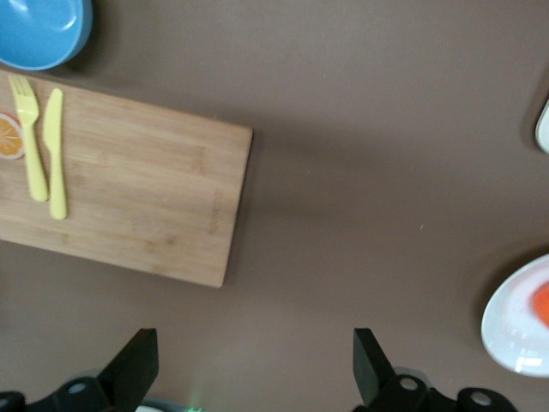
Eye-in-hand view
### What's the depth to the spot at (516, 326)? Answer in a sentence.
Seen from the camera, the spot at (516, 326) lies at a depth of 50.2 cm.

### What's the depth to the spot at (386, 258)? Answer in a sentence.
Seen from the camera, the spot at (386, 258) lies at a depth of 47.9 cm.

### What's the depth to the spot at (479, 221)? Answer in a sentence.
Seen from the camera, the spot at (479, 221) lies at a depth of 45.1 cm.

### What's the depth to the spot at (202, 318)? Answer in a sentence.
Seen from the camera, the spot at (202, 318) lies at a depth of 53.4 cm.

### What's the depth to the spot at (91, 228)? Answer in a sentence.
Seen from the camera, the spot at (91, 228) lies at a depth of 46.5 cm.

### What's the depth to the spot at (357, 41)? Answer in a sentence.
Seen from the camera, the spot at (357, 41) lies at a depth of 37.2 cm.

